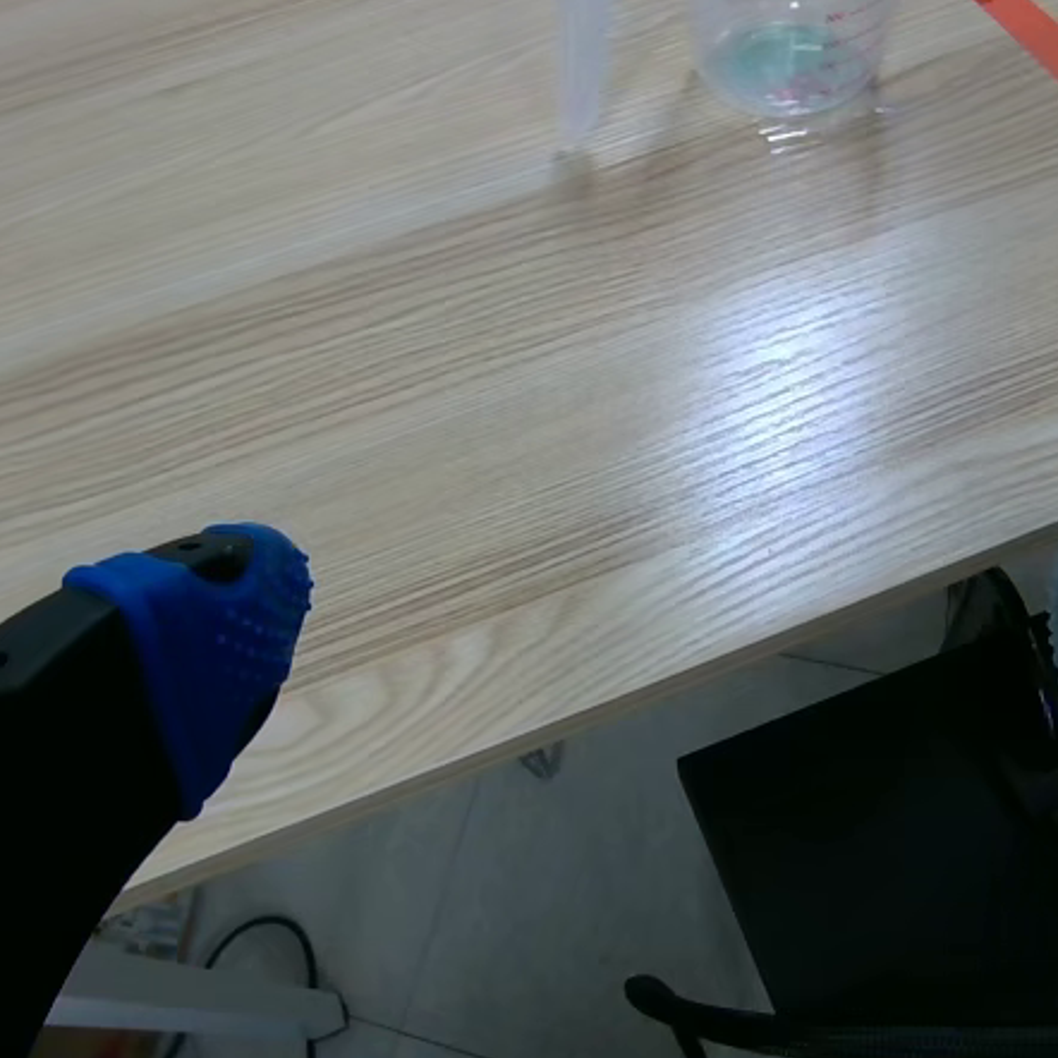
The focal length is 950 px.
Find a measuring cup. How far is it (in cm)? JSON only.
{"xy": [793, 13], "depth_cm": 31.6}
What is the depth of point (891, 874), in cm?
43.4
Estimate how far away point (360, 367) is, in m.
0.321
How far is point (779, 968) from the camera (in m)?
0.430
